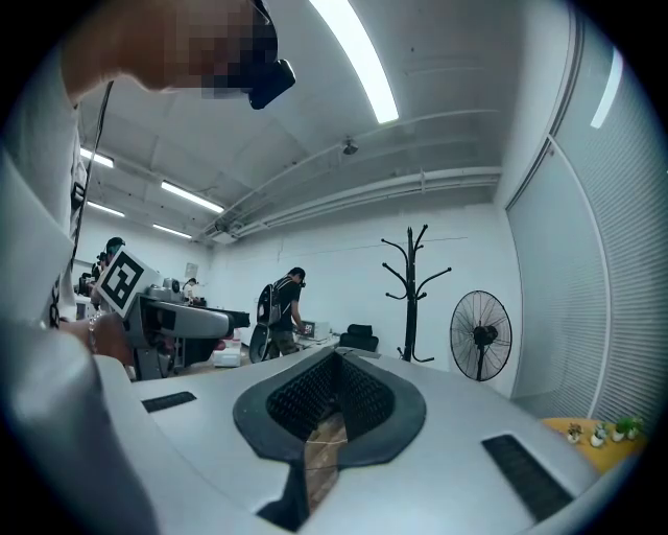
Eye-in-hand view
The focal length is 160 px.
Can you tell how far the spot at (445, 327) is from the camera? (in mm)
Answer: Approximately 1601 millimetres.
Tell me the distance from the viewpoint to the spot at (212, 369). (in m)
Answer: The camera is 1.926 metres from the spot at (212, 369).
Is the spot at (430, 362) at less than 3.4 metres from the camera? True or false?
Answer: True.
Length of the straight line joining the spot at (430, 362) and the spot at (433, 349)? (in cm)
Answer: Straight line: 16.2 centimetres.
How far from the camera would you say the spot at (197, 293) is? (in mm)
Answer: 4796 millimetres from the camera.
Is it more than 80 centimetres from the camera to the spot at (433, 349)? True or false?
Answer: True.
